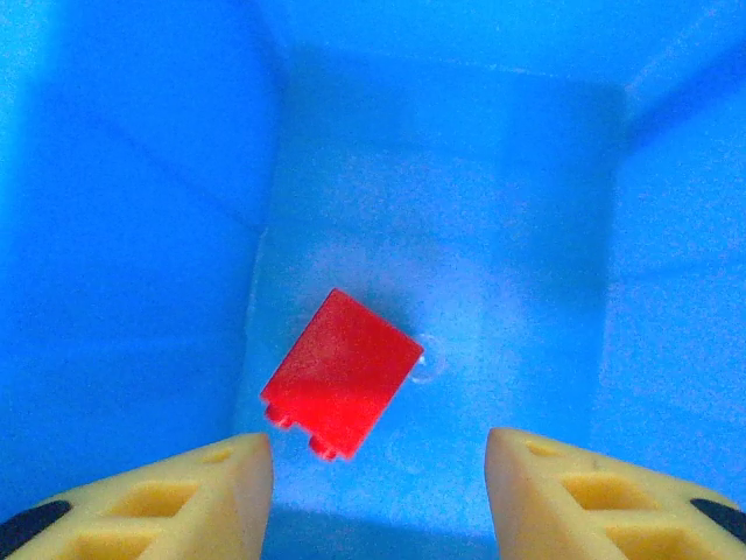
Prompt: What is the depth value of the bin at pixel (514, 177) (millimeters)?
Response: Approximately 165 mm.

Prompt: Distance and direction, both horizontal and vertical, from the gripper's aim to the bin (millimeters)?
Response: Shift 50 mm right and 35 mm up.

